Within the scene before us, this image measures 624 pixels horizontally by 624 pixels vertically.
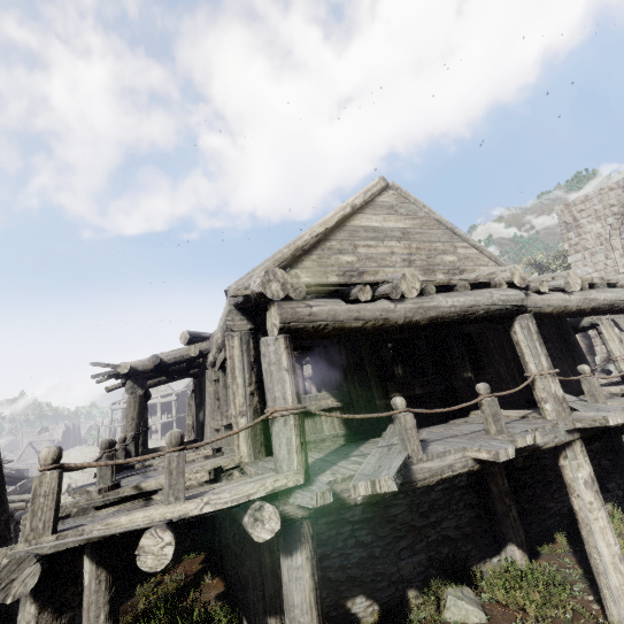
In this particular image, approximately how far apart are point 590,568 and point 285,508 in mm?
6622

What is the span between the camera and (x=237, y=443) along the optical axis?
5931 mm

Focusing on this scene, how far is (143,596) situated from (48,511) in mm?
6047

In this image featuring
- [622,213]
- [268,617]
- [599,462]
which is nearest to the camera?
[268,617]

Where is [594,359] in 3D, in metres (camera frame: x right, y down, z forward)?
(15.50, 2.61, 20.14)

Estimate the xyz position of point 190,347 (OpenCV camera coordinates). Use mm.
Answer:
(-3547, 1047, 10666)

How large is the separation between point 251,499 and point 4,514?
7.94 m

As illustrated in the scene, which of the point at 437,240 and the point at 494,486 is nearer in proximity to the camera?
the point at 494,486

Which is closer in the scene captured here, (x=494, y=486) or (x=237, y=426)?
(x=237, y=426)

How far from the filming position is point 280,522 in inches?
150

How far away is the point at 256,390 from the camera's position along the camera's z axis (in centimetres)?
629

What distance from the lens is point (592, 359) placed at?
20.2 m

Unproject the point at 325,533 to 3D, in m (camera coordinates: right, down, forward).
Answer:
(0.23, 3.71, 6.05)

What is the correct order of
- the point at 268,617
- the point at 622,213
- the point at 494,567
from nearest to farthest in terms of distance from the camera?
1. the point at 268,617
2. the point at 494,567
3. the point at 622,213

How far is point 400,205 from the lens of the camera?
9591 mm

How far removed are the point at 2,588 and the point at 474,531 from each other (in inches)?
286

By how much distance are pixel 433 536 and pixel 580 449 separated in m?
2.96

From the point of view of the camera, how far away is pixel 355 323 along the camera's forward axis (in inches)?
206

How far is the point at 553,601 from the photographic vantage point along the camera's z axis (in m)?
5.70

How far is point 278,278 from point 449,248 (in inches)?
253

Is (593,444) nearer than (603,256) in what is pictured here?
Yes

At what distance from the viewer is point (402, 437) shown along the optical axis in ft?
15.6

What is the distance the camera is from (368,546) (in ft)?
20.4
